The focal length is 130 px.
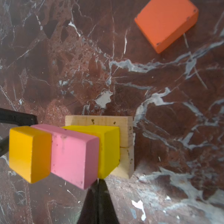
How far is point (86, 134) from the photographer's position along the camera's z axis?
0.084 meters

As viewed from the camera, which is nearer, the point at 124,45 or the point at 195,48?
the point at 195,48

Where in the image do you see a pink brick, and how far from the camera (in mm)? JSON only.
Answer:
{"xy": [75, 153], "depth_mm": 75}

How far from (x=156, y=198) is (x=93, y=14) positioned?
0.182 meters

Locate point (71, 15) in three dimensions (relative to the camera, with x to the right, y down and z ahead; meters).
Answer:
(-0.051, -0.111, 0.151)

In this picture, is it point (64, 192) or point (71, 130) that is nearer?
point (71, 130)

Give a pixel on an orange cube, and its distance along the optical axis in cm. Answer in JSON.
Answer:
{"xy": [166, 22], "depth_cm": 9.5}

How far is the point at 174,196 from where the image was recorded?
0.109 m

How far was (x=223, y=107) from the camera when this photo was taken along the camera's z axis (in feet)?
0.311

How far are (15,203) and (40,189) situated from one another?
106mm

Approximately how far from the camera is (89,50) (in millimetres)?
141

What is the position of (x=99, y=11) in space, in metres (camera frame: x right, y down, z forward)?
(-0.014, -0.100, 0.135)

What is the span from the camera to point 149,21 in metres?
0.100

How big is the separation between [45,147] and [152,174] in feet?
0.300

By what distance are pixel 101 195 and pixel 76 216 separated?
12.2 cm

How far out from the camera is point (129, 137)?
11.2cm

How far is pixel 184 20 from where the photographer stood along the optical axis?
9.1 cm

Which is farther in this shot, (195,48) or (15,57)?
(15,57)

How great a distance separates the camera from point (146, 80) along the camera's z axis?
0.116 metres
